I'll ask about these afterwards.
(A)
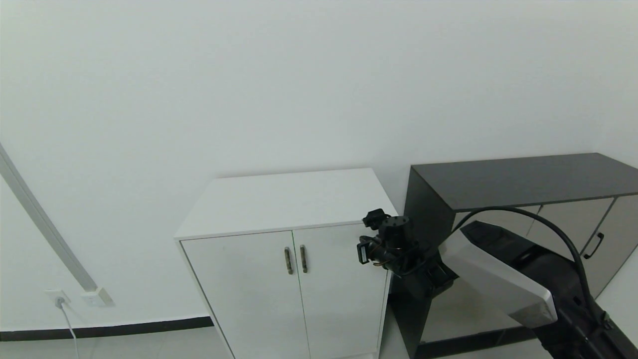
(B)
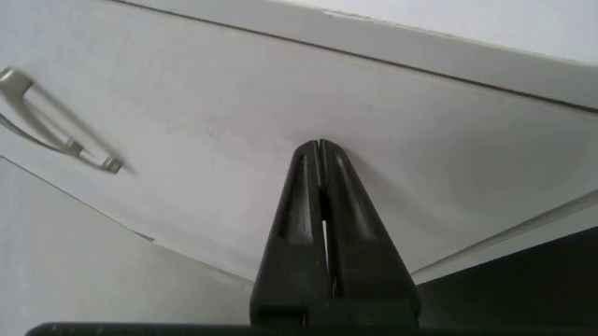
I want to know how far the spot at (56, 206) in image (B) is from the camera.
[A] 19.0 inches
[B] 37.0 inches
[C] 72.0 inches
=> [B]
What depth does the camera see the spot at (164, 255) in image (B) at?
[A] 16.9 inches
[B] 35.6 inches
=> [B]
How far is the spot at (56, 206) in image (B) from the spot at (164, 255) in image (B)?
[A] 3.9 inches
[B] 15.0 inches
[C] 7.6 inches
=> [B]
